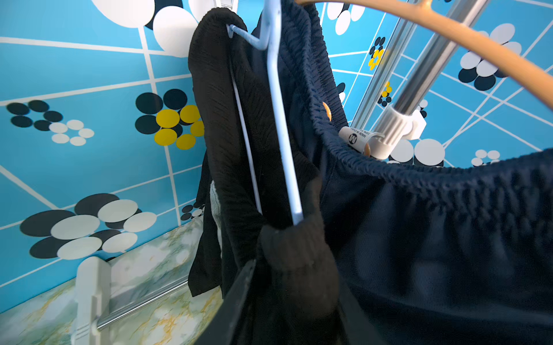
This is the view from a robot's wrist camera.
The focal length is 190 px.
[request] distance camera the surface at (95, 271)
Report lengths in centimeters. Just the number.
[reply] 36.1
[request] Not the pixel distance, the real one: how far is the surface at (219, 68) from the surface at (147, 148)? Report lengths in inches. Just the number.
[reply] 9.2
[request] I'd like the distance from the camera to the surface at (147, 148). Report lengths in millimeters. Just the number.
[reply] 317
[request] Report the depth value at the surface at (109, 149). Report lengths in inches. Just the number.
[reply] 11.1
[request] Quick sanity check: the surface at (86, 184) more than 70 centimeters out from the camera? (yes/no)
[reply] No.
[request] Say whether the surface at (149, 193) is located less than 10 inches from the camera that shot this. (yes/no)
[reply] No.
